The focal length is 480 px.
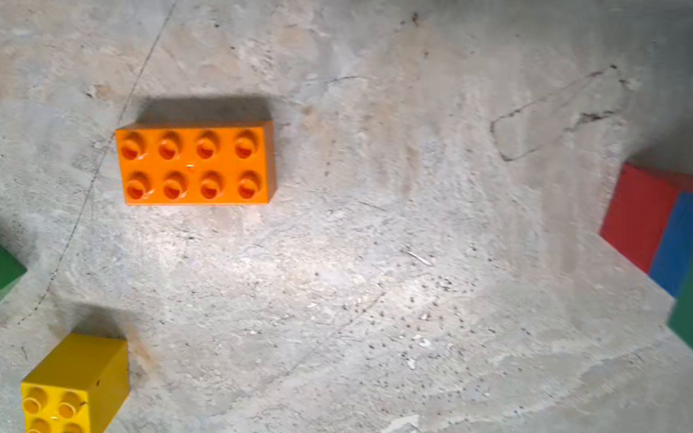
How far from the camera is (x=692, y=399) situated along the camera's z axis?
0.816ft

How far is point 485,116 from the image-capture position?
208 millimetres

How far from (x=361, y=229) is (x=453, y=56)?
0.267ft

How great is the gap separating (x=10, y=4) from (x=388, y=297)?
21.0 cm

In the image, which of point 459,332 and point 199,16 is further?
point 459,332

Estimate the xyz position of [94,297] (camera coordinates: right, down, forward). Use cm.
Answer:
(-13.0, 3.9, 24.0)

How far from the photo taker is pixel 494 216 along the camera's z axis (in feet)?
0.73

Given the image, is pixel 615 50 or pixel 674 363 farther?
pixel 674 363

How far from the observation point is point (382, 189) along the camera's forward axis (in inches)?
8.61

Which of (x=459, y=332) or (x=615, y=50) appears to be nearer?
(x=615, y=50)

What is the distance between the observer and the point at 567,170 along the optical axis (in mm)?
214

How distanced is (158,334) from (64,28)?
144 millimetres

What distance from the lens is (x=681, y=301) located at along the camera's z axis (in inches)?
5.71

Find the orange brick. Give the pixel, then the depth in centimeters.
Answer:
(195, 161), 19.6 centimeters

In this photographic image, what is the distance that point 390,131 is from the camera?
210 millimetres

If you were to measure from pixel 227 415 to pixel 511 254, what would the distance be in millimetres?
168

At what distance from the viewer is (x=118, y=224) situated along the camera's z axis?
227mm

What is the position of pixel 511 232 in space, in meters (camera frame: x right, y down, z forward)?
(0.074, 0.006, 0.224)
